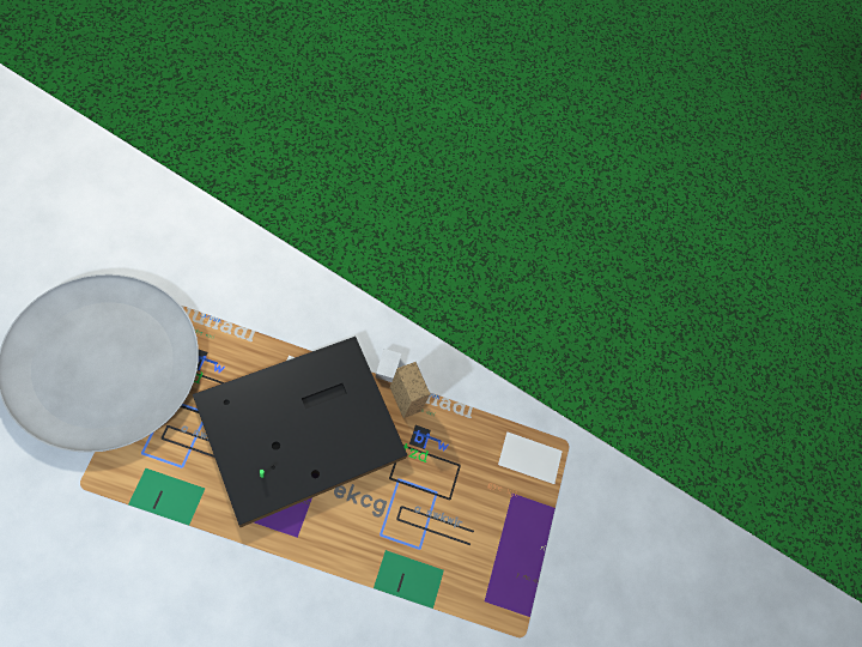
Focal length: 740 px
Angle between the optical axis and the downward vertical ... 25°
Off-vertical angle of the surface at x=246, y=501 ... 90°
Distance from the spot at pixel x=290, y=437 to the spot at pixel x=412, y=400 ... 146mm
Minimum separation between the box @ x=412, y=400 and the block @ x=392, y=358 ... 4mm
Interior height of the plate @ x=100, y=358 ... 15mm
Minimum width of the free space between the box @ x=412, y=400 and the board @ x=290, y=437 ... 17mm
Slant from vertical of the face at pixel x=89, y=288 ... 64°
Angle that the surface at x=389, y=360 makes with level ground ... 0°
